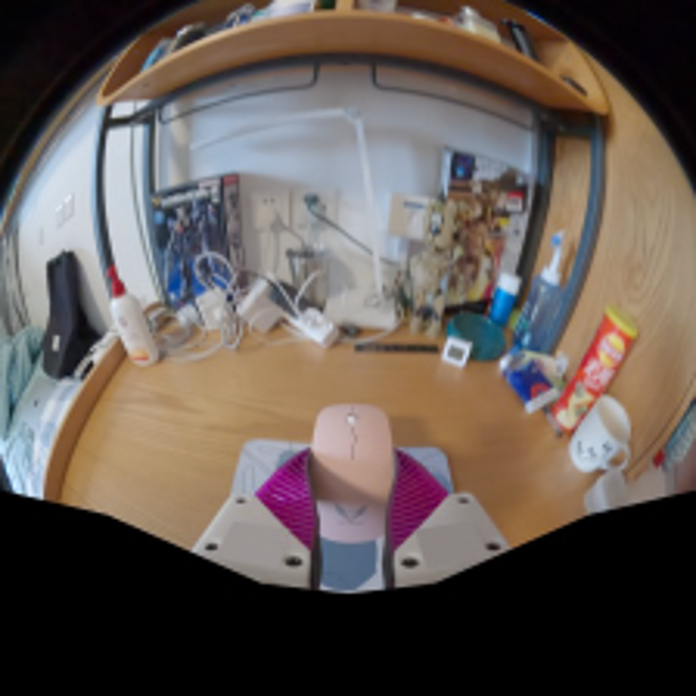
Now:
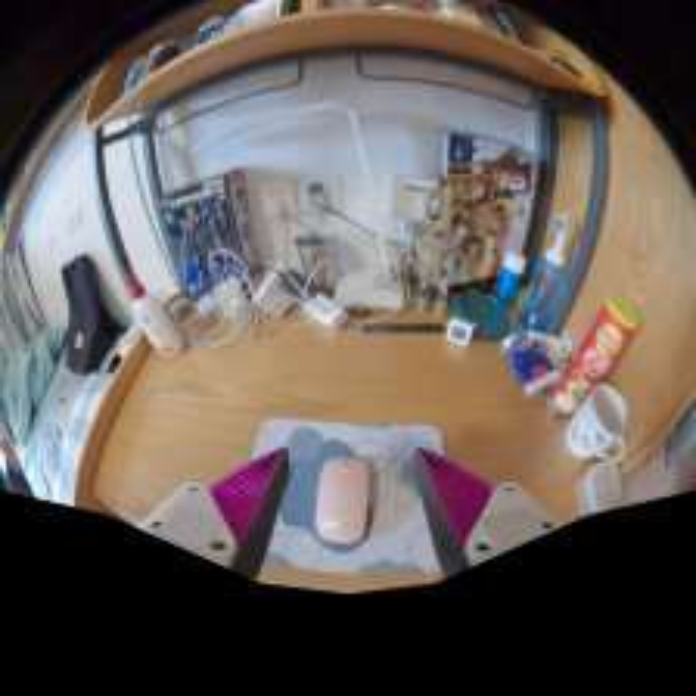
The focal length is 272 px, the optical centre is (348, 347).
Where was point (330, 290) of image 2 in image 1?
[321, 306]
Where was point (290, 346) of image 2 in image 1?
[276, 362]
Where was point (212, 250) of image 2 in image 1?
[199, 254]
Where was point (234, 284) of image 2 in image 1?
[219, 293]
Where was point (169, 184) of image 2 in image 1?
[162, 182]
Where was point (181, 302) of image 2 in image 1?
[160, 311]
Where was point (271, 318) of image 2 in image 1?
[256, 332]
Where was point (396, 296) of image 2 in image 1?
[389, 315]
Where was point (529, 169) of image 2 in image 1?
[526, 190]
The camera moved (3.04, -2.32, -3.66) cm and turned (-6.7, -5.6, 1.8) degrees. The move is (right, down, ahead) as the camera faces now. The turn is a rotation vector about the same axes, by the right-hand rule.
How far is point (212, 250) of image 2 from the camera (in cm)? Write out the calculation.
Match in image 1: (199, 254)
Lens distortion: too large to triangulate
Estimated depth ≈ 53.4 cm
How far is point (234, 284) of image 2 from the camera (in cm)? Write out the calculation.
Match in image 1: (219, 293)
Lens distortion: too large to triangulate
Estimated depth ≈ 56.4 cm
